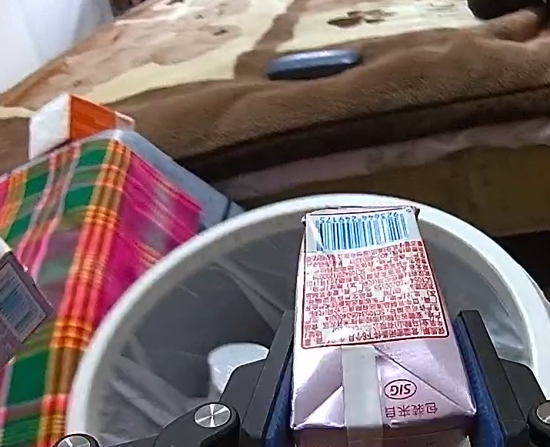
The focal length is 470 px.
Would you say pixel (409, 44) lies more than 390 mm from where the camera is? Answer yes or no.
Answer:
yes
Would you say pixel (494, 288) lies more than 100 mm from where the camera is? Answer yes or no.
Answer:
yes
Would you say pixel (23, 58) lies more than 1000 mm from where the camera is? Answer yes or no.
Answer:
yes
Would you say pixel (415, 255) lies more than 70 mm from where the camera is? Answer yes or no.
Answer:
yes
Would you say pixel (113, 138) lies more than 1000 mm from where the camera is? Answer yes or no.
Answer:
no
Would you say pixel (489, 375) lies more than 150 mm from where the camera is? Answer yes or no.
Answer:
no
